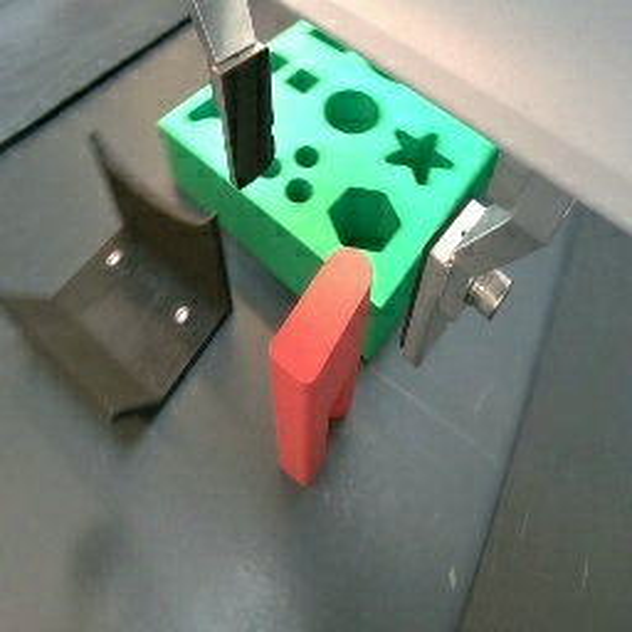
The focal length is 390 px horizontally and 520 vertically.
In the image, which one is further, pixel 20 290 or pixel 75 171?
pixel 75 171

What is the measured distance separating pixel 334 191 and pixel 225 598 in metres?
0.214

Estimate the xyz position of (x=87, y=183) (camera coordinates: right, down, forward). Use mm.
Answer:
(-211, -95, 365)

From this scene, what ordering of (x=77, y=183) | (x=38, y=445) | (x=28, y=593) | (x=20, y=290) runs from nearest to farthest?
(x=28, y=593), (x=38, y=445), (x=20, y=290), (x=77, y=183)

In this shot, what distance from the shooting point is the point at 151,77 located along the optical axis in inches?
17.67

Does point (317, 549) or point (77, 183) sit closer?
point (317, 549)

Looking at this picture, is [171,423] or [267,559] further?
[171,423]

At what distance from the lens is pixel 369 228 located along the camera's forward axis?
31.5cm

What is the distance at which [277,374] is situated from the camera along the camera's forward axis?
17.2 cm

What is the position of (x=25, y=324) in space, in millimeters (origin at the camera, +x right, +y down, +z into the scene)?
(-184, 4, 248)

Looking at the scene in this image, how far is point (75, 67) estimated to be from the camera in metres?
0.421

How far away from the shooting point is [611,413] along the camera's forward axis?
8.54 inches

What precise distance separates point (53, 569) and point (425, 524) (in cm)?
21.9

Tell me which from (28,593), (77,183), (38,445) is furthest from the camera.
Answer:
(77,183)

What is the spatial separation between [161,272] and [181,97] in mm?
203

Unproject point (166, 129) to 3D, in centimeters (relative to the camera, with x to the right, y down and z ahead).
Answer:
(-12.0, -11.8, 32.4)

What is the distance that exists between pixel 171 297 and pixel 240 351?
2.56 inches

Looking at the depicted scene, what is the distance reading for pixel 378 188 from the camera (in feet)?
0.959

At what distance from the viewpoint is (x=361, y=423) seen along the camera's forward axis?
0.858ft

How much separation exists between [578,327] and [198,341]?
0.271m

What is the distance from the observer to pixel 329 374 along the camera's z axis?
17.8 cm

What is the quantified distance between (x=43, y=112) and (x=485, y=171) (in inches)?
17.41

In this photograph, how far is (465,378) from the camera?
27.8cm
